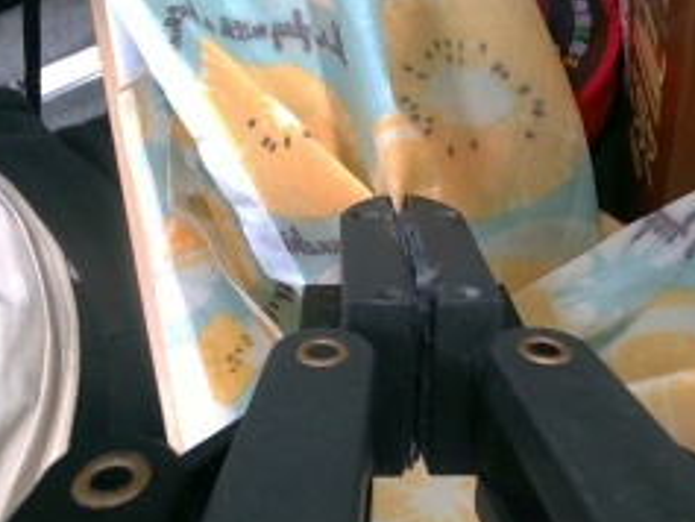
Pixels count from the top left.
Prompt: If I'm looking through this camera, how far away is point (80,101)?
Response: 128.2 cm.

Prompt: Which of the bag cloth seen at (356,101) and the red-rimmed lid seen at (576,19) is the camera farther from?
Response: I'd go with the red-rimmed lid.

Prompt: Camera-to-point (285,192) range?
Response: Roughly 11.6 cm from the viewpoint.

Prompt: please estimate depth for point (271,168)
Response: Point (271,168) sits about 11.6 cm away.

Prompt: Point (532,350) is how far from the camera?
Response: That's 7.5 cm.

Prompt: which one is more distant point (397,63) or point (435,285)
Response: Point (397,63) is deeper.

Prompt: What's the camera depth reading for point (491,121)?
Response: The depth is 12.7 cm.

